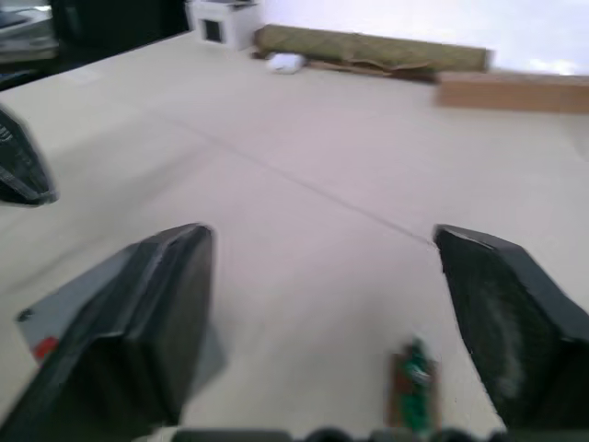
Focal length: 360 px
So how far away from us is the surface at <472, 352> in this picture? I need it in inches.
In this image, the depth of the surface at <472, 352> is roughly 3.1 inches.
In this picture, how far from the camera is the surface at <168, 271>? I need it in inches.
The camera sees the surface at <168, 271> at a depth of 2.6 inches.
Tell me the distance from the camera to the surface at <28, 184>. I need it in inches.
Seen from the camera, the surface at <28, 184> lies at a depth of 5.3 inches.
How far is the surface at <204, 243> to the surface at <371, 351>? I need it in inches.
distance from the surface at <204, 243> to the surface at <371, 351> is roughly 5.7 inches
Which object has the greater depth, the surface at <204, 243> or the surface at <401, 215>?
Looking at the surface at <204, 243> and the surface at <401, 215>, the one further back is the surface at <401, 215>.
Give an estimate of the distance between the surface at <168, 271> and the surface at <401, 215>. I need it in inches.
In the real scene, the surface at <168, 271> and the surface at <401, 215> are separated by 9.6 inches, point to point.
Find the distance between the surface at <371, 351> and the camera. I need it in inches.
In this image, the depth of the surface at <371, 351> is roughly 7.8 inches.
